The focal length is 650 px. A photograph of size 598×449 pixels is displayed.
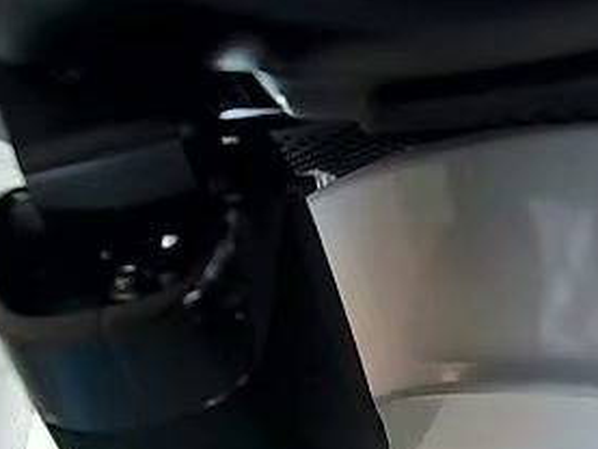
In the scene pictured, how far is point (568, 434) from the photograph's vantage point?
91 millimetres

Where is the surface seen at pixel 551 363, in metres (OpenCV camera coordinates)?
(0.034, 0.018, 0.083)

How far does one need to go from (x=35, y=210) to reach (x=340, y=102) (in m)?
0.029

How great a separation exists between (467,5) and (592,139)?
3.2 cm

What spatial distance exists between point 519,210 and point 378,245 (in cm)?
2.0

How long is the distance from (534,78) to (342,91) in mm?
18

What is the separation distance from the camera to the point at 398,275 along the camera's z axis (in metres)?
0.093

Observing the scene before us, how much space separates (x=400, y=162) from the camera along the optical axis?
8.8cm

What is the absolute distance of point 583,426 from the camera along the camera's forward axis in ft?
0.288

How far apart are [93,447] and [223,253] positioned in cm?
2.3

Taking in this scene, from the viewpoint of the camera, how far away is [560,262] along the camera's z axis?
8.1cm

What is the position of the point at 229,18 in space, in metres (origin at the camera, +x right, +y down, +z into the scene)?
(-0.005, -0.015, 0.055)

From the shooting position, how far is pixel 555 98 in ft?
0.211

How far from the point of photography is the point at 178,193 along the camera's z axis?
0.060 meters

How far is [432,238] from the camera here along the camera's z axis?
89 mm

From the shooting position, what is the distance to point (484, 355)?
0.088 meters

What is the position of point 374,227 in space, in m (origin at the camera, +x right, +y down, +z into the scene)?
(0.011, 0.001, 0.092)
